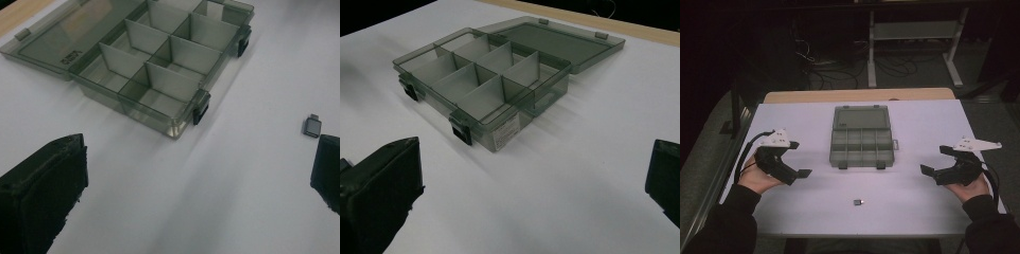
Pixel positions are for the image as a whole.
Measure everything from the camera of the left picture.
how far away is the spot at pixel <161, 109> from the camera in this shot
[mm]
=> 256 millimeters
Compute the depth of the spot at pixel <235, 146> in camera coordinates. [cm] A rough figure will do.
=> 23 centimeters
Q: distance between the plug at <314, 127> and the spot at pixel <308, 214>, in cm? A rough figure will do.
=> 9 centimeters
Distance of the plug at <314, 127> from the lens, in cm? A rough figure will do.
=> 23 centimeters
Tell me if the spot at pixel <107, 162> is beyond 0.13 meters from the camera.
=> yes
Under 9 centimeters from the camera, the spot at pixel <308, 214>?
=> no
